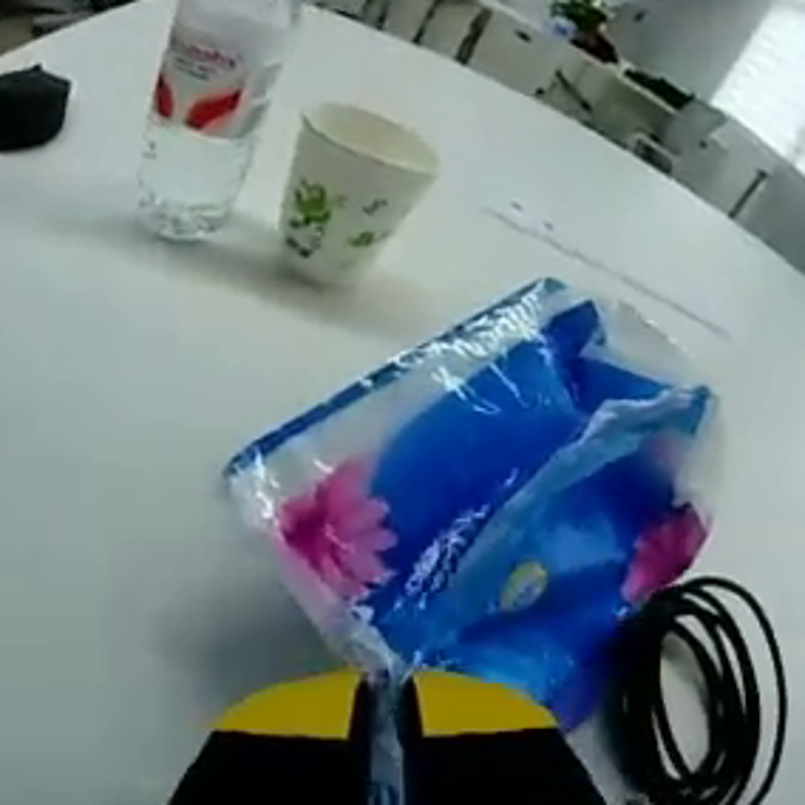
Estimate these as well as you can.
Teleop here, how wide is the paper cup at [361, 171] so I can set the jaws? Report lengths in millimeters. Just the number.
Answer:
61
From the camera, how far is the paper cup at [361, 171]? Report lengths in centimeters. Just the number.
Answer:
25.8
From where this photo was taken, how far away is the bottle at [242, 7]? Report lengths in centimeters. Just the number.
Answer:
21.0
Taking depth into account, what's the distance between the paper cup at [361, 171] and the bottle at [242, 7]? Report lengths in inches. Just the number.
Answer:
3.7
